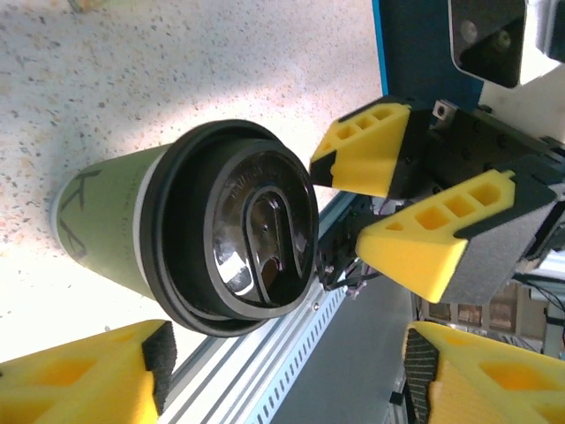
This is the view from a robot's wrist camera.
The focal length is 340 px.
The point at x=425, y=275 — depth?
13.7 centimeters
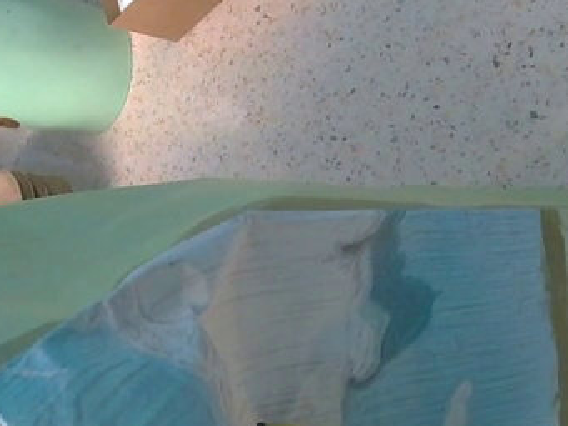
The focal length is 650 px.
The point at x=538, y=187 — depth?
29.2 centimeters
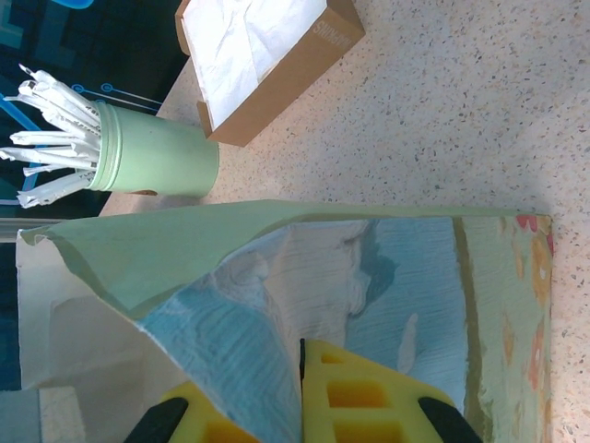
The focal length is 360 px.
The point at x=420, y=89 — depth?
30.7 centimeters
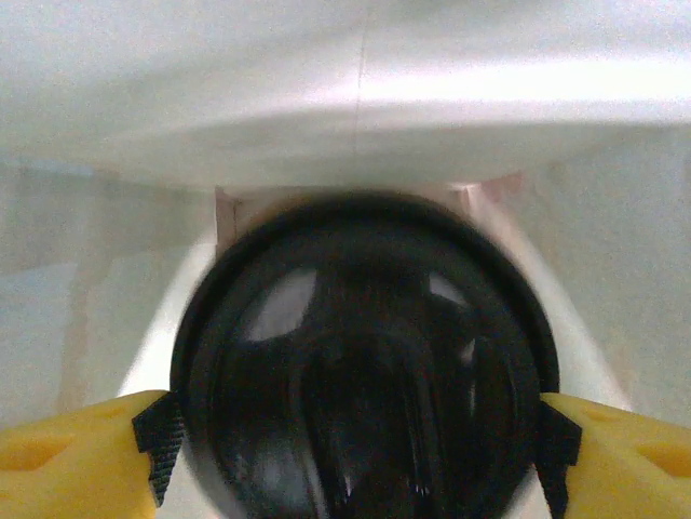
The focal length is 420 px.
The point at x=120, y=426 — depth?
7.3 centimeters
